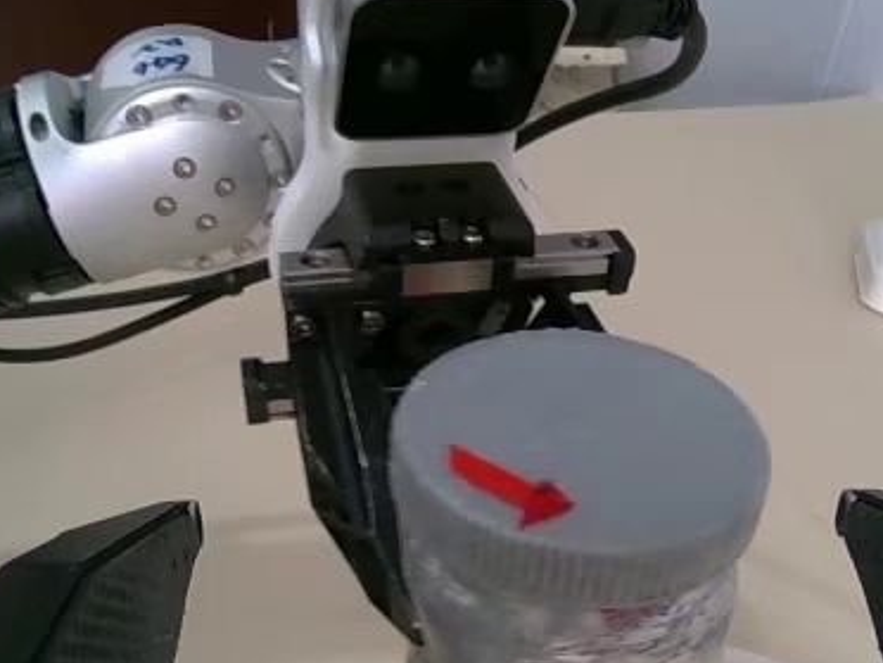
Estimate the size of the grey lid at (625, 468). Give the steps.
Physical span ~ 4.7 cm
Endpoints: (392, 468), (767, 468)
Span in pixels = 767 - 392 = 375 px
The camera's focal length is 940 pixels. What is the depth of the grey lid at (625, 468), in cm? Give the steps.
Depth = focal length * physical span / span in pixels = 940 * 4.7 / 375 = 11.8 cm
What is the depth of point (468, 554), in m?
0.11
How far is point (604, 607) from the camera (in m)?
0.11
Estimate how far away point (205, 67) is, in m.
0.25
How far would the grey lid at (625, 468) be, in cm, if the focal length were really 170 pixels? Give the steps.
Depth = focal length * physical span / span in pixels = 170 * 4.7 / 375 = 2.1 cm
